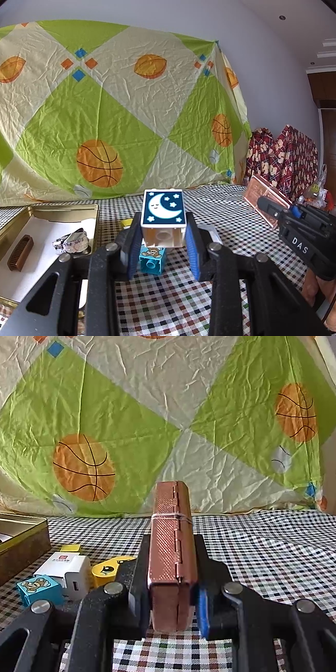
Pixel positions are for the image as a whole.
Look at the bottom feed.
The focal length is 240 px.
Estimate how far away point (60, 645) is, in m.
0.060
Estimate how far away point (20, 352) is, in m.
0.478
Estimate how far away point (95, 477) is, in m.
0.529
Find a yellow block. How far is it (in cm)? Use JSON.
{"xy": [109, 568], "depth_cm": 25.0}
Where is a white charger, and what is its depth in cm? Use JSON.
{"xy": [64, 572], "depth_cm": 23.9}
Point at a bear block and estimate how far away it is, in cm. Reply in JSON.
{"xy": [39, 587], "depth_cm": 19.3}
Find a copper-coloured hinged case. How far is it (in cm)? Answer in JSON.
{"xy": [171, 542], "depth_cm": 9.6}
